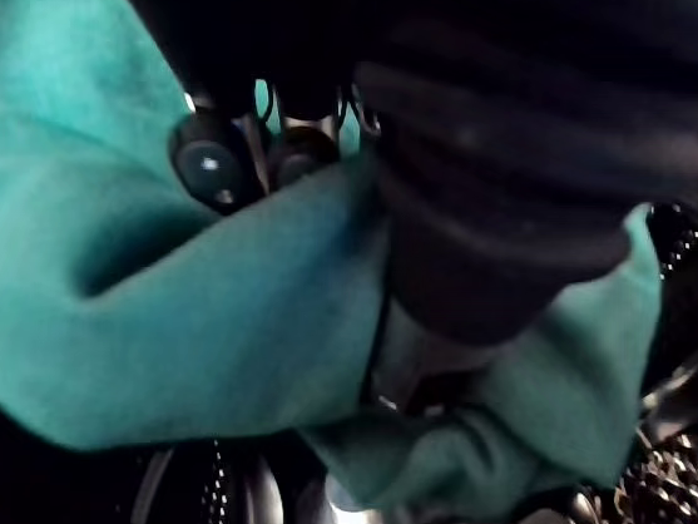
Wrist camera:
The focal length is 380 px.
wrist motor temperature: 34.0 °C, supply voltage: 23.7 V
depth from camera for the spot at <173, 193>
76 mm

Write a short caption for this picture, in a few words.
Folded teal cloth beneath dark gripper parts

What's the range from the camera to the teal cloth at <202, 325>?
63 mm

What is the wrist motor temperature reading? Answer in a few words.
34.0 °C

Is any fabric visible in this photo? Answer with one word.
Yes

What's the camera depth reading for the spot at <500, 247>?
50 mm

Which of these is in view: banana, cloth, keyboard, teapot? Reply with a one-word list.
Cloth

